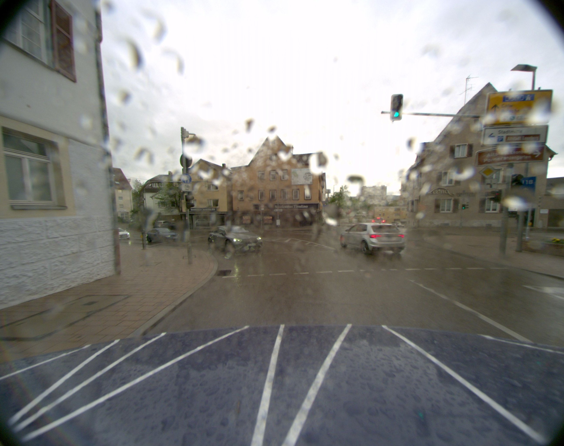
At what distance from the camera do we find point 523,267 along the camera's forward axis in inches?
275

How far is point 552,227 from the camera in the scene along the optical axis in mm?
20981

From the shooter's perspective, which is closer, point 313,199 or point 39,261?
point 39,261

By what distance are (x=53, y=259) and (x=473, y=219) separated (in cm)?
3312

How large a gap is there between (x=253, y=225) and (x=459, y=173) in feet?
89.8

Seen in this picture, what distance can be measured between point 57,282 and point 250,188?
89.7 ft

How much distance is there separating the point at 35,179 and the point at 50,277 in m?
2.14

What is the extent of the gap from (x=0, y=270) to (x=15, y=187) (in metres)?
1.71

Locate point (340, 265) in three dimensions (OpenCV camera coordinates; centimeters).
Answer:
(219, 152, 753)

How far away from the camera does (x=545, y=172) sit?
68.0ft

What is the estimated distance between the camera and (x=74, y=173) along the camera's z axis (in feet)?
15.9

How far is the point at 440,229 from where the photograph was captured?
2220 cm

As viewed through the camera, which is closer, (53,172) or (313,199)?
(53,172)

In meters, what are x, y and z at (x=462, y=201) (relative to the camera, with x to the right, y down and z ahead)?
(20.99, -2.79, 23.23)

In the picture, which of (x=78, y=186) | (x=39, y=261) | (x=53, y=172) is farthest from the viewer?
(x=78, y=186)

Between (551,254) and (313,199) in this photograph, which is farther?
(313,199)

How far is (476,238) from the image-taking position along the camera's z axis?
1469 cm

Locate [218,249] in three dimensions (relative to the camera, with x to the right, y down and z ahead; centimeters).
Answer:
(-438, 165, 1349)

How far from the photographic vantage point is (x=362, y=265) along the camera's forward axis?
24.8 feet

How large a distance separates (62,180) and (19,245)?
1592 mm

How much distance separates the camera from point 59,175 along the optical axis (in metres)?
4.49

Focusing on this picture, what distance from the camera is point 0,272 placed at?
3.55 m

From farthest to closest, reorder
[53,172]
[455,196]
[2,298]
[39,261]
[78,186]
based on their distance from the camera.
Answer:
[455,196]
[78,186]
[53,172]
[39,261]
[2,298]
